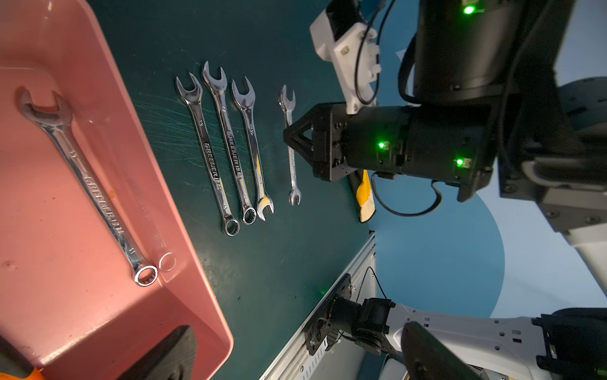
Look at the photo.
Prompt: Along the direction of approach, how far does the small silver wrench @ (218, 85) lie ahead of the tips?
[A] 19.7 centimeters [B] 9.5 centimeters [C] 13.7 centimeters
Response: [A] 19.7 centimeters

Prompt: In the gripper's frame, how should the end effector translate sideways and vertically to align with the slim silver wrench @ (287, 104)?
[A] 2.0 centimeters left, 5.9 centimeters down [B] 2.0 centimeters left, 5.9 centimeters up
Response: [B] 2.0 centimeters left, 5.9 centimeters up

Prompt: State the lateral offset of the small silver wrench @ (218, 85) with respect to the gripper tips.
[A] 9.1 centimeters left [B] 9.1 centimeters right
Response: [A] 9.1 centimeters left

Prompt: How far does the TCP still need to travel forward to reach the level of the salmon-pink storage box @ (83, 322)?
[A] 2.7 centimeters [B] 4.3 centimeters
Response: [B] 4.3 centimeters

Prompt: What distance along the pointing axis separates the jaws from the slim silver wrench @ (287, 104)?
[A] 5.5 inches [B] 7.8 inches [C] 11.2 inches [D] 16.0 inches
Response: [C] 11.2 inches

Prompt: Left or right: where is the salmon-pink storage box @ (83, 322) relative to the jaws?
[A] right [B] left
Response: [B] left

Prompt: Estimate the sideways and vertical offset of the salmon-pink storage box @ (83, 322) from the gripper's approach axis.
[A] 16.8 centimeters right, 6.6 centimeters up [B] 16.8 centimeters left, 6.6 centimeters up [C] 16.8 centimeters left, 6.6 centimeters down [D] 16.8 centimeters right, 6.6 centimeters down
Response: [C] 16.8 centimeters left, 6.6 centimeters down

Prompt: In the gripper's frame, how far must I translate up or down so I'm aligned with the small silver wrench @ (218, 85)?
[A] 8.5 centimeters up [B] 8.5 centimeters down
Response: [A] 8.5 centimeters up

